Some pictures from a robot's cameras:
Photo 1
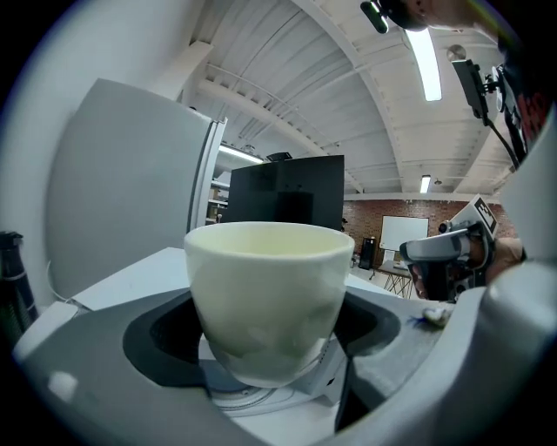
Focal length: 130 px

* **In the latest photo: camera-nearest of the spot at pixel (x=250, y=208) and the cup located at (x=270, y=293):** the cup located at (x=270, y=293)
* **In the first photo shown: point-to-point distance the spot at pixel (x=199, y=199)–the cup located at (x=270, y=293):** 46.8 cm
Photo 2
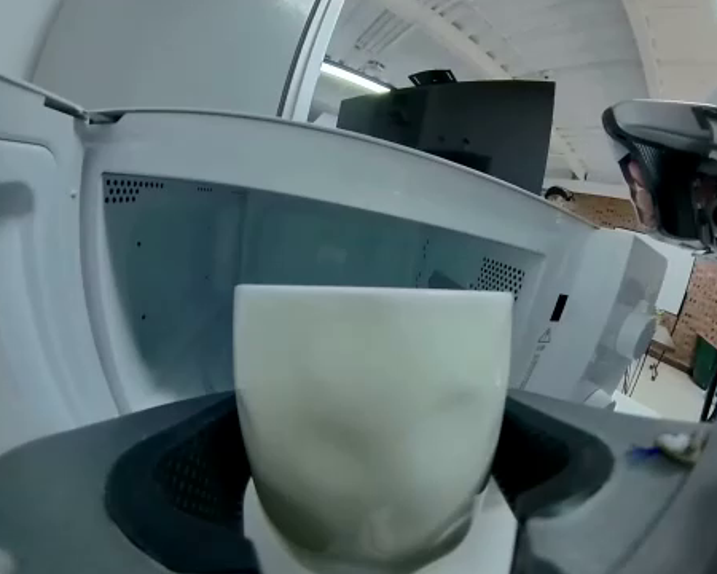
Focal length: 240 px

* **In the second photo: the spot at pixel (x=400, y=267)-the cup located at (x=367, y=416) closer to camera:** the cup located at (x=367, y=416)
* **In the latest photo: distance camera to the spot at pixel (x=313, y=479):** 6.9 cm
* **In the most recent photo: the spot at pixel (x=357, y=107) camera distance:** 122.9 cm
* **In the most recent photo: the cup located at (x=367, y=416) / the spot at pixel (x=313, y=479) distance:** 3.2 cm
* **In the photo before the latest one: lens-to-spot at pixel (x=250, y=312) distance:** 5.4 cm
